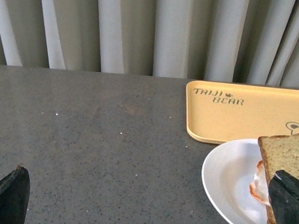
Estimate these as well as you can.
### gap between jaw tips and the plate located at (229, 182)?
357 millimeters

